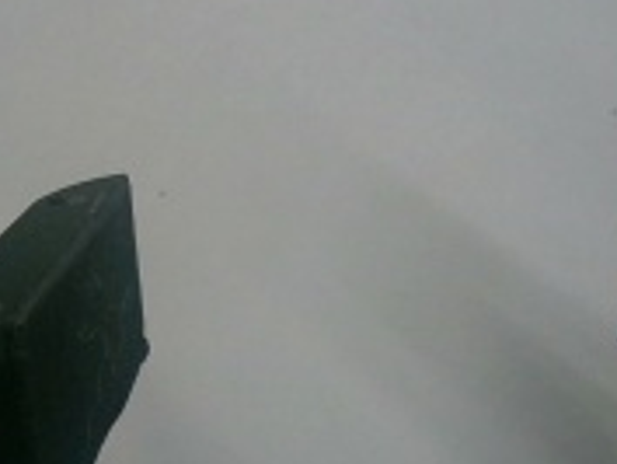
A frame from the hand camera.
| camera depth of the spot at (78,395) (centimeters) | 8.2 |
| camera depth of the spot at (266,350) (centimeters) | 16.3 |
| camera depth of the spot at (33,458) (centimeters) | 7.3 |
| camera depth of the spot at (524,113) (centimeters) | 16.9 |
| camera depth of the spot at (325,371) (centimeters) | 15.5 |
